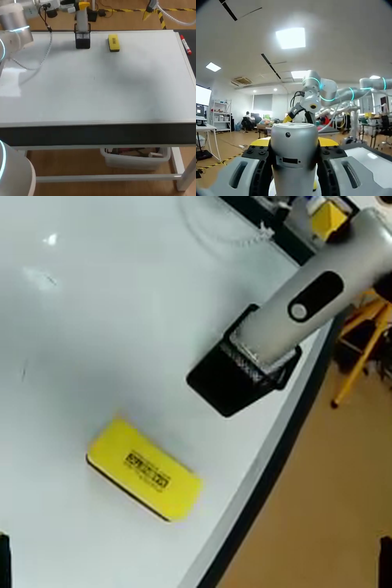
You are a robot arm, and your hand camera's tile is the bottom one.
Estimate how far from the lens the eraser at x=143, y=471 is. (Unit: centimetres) Approximately 29.6 centimetres.
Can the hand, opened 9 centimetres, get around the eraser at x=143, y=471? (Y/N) Y.
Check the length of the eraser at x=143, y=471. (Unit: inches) Approximately 4.4 inches.
